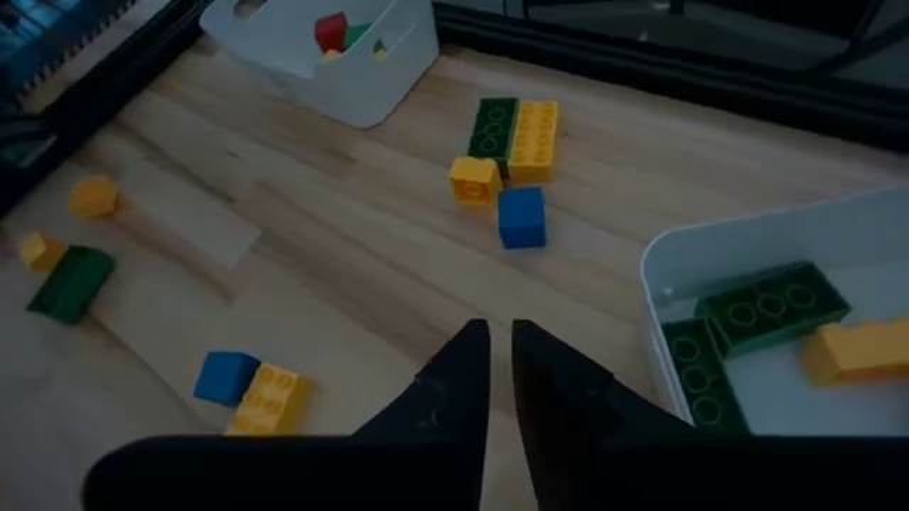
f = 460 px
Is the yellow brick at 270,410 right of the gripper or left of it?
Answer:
left
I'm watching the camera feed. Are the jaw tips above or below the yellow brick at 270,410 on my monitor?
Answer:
Above
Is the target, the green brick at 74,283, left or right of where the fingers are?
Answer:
left
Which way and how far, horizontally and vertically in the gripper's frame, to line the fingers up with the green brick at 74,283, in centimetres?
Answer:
33.4 to the left, 9.8 down
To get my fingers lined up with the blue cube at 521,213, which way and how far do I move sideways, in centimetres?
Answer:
3.1 to the right
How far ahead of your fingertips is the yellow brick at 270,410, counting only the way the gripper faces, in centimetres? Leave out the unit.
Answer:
13.9
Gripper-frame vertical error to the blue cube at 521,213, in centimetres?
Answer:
2.4 down
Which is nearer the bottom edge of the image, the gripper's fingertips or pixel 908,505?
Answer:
Pixel 908,505
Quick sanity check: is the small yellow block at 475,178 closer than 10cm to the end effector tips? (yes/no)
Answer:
No
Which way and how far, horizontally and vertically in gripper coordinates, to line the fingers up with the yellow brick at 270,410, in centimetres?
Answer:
12.8 to the left, 13.4 down
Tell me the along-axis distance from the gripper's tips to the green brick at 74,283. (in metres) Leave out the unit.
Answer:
0.254
